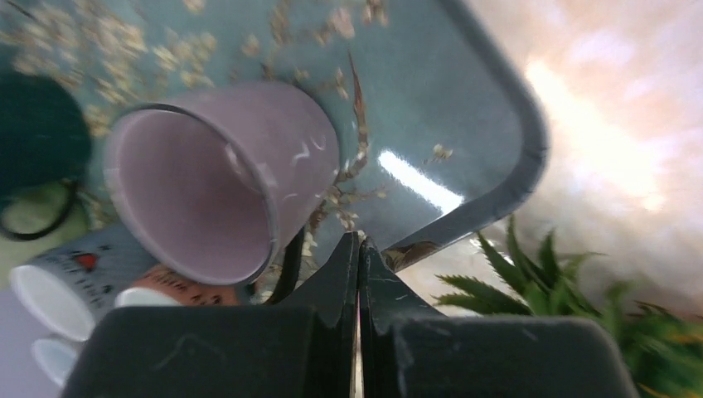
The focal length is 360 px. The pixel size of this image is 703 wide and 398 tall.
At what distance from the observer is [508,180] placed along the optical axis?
0.193 meters

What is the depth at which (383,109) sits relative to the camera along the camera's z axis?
19.9 centimetres

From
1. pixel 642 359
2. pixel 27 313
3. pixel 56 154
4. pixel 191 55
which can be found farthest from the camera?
pixel 27 313

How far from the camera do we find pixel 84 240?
26.1 centimetres

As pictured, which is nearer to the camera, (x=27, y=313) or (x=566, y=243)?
(x=566, y=243)

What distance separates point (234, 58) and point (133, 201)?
102 mm

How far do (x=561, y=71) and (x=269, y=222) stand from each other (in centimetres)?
15.1

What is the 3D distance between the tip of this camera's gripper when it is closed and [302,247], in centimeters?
12.1

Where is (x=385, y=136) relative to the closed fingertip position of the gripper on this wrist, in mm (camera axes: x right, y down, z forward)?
(16, -55, 57)

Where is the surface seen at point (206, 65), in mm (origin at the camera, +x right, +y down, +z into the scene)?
(-95, -84, 224)

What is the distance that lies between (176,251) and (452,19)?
0.178 meters

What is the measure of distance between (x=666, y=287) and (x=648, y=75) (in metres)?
0.118

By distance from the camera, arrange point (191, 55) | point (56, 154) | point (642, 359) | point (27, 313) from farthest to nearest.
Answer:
point (27, 313)
point (56, 154)
point (191, 55)
point (642, 359)

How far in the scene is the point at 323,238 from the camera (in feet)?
0.840

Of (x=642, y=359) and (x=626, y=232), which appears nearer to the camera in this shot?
(x=642, y=359)

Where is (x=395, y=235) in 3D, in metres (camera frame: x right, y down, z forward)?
(0.025, 0.024, 0.235)

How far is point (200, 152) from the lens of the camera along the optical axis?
20.1 centimetres

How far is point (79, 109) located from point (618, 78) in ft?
1.177

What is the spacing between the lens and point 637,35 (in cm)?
15.2

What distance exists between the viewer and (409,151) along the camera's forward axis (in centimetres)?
20.5

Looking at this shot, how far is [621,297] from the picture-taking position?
0.677 feet

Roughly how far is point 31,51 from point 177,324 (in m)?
0.353

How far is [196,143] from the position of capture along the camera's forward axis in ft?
0.643

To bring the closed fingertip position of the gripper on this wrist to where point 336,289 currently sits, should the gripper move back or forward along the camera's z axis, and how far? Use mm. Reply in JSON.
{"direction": "back", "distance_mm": 61}

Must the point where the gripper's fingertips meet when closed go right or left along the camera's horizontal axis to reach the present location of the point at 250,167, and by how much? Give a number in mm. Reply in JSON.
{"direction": "left", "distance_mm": 40}

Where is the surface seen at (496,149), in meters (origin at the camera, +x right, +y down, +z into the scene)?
(0.074, -0.026, 0.189)

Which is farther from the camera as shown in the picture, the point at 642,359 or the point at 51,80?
the point at 51,80
